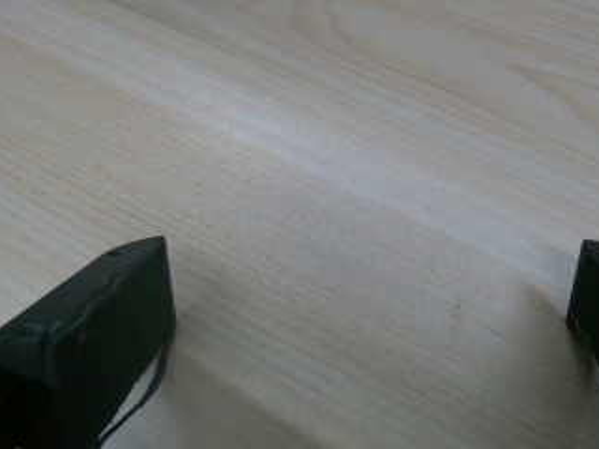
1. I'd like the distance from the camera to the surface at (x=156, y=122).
0.129 meters
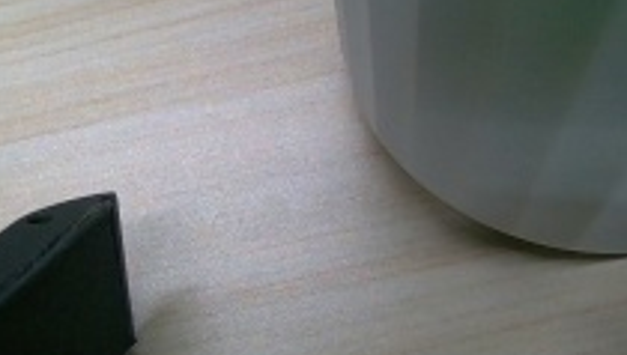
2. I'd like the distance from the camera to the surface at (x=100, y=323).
0.083 meters
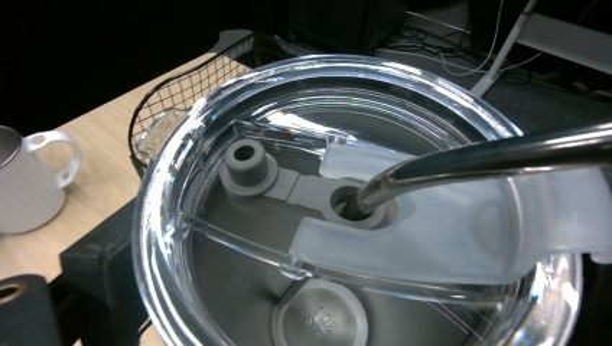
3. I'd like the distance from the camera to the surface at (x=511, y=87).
1.810 meters
